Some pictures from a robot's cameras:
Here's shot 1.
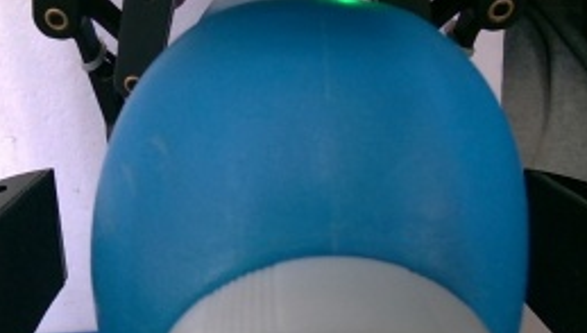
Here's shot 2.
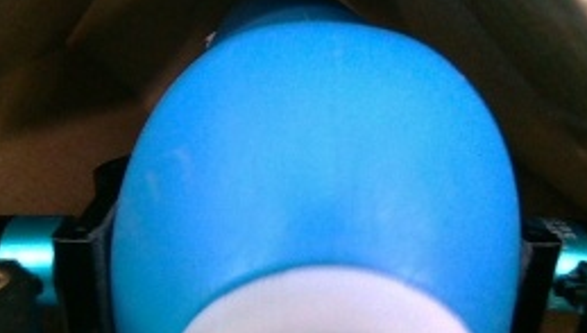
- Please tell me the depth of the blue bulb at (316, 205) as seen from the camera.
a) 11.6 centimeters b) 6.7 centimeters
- b
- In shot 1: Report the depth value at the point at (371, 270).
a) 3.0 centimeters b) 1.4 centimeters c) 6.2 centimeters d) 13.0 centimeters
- c
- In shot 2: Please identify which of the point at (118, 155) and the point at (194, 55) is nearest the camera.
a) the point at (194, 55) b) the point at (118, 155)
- b
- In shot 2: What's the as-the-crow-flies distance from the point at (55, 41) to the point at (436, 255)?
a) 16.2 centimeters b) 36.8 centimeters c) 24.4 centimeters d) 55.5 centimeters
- a
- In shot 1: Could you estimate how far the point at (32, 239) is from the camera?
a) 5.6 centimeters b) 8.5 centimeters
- b
